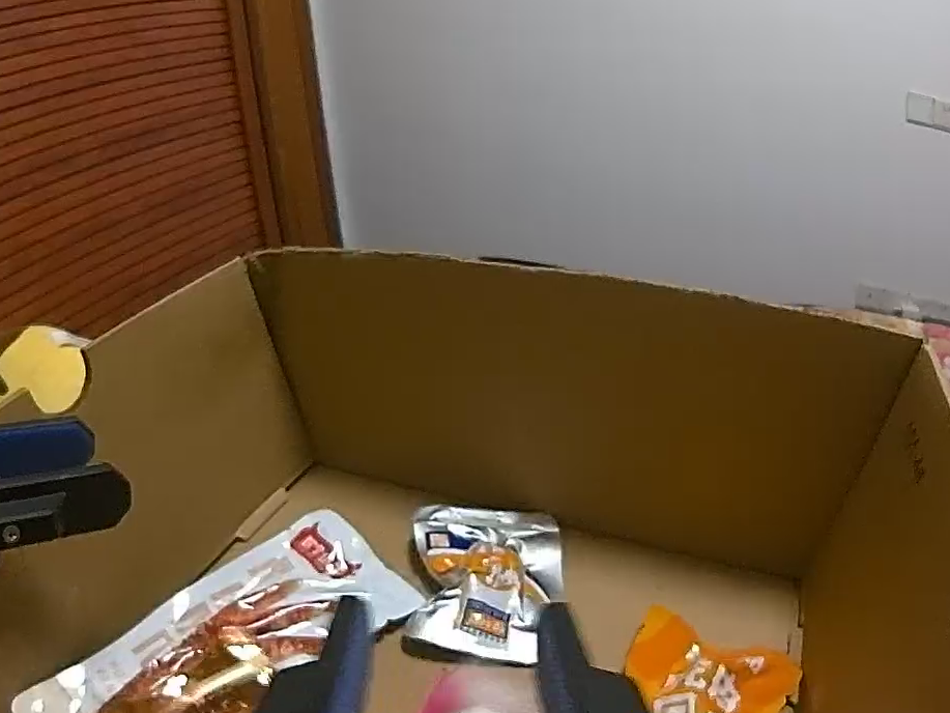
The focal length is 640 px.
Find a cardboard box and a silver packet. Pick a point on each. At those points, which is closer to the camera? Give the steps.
Cardboard box: pixel (752, 468), depth ≈ 23.5 cm
Silver packet: pixel (493, 562), depth ≈ 26.2 cm
Comparison: 23.5 < 26.2
Answer: cardboard box
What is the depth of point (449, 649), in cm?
23.8
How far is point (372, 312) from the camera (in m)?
0.28
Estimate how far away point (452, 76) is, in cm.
174.5
